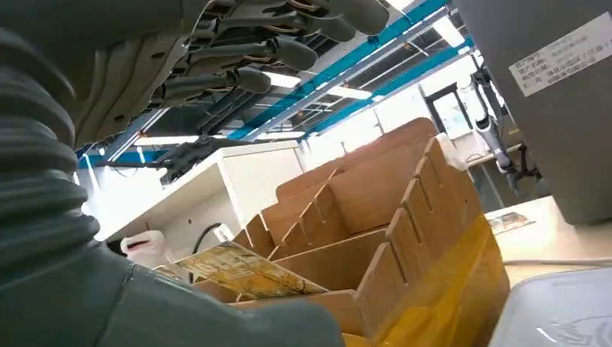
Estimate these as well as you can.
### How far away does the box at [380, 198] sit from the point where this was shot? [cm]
Approx. 26.5 centimetres.

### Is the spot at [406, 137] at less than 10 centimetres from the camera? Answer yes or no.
No.

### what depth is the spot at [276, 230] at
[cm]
Approx. 32.5 centimetres.

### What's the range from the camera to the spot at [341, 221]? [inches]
Approx. 11.0 inches.

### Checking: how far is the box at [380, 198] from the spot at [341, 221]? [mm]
Approx. 40 millimetres.

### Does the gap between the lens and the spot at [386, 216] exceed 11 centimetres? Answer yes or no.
Yes.

